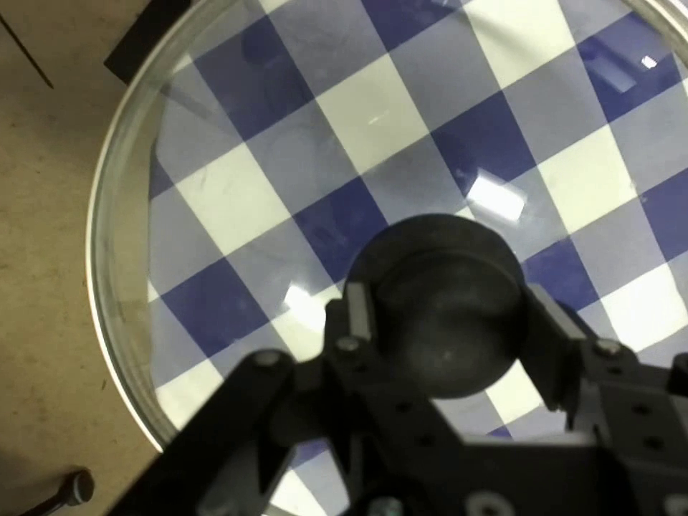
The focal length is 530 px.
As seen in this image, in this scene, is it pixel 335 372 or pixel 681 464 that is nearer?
pixel 681 464

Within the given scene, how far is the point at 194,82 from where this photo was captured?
24.7 centimetres

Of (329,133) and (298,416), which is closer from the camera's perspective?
(298,416)

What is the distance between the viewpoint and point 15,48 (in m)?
0.91

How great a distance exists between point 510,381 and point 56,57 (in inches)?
37.58

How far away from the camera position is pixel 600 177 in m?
0.27

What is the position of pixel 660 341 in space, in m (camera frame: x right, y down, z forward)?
(0.186, 0.049, 0.308)

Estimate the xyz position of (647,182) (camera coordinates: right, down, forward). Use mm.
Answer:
(160, -40, 276)

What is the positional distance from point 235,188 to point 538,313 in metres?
0.17

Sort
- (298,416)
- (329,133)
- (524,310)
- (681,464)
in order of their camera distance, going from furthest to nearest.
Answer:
(329,133)
(524,310)
(298,416)
(681,464)

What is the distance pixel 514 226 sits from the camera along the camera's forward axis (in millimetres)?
278

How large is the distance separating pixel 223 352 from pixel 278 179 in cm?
10.1

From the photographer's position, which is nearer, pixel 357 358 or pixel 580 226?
pixel 357 358

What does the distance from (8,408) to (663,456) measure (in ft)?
4.38

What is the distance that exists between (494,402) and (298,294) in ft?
0.45

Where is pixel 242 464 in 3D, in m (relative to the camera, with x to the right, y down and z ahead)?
(-0.018, 0.036, 0.092)

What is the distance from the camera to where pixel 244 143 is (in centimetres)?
25.5

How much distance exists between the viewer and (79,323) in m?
1.08

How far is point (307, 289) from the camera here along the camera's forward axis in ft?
0.92

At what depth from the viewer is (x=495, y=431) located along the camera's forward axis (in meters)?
0.32

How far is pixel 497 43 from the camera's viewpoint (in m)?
0.25

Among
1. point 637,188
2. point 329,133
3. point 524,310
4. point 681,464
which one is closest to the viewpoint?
point 681,464

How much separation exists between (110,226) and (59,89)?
0.90 meters
